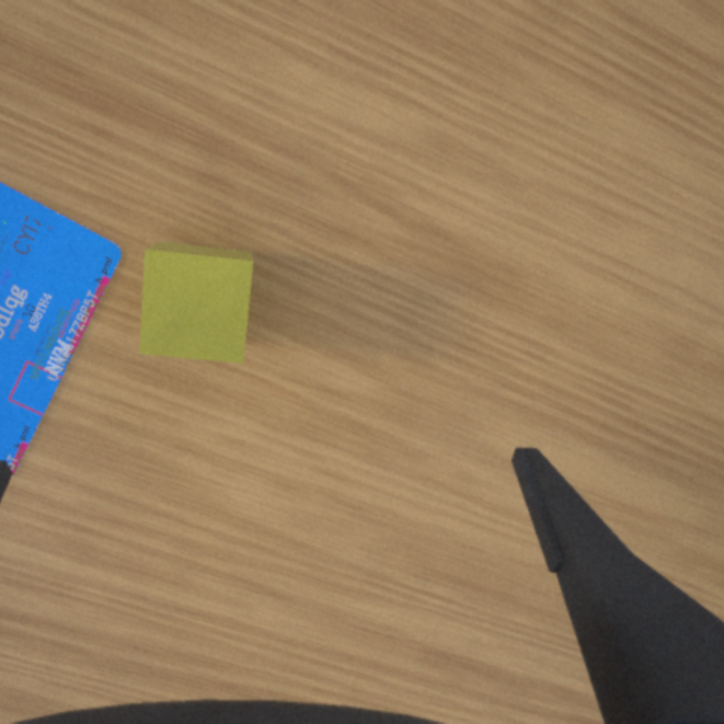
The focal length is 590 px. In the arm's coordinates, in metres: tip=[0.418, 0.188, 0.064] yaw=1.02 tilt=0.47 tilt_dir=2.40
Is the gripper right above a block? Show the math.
Block: at (195, 302)
Spot straight below the gripper: (254, 359)
Offset right in the picture ~ -0.015 m
Offset up in the picture ~ 0.024 m
Picture right, in the arm's axes = (cos(yaw), sin(yaw)) = (cos(1.02), sin(1.02)) = (0.523, 0.852)
Picture up, in the arm's axes = (-sin(yaw), cos(yaw)) = (-0.852, 0.523)
Move = offset right * picture right + offset up * picture up = -0.015 * (0.523, 0.852) + 0.024 * (-0.852, 0.523) = (-0.028, 0.000) m
New position = tip + move = (0.418, 0.188) + (-0.028, 0.000) = (0.390, 0.188) m
Distance to move = sqrt((-0.028)**2 + 0.000**2) = 0.028 m
Lined up (within 0.02 m)? 0.028 >= 0.02, so no
